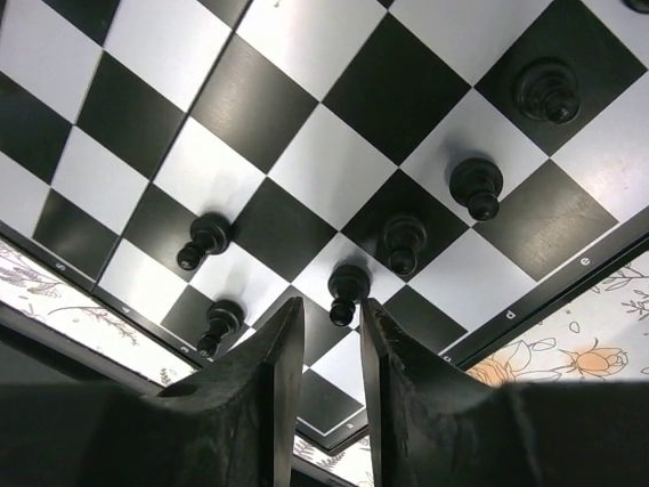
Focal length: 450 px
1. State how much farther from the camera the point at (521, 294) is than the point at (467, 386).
7.9 centimeters
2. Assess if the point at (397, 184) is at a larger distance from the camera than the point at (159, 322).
no
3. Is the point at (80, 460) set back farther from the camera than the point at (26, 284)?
no
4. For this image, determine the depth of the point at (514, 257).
14.9 centimeters
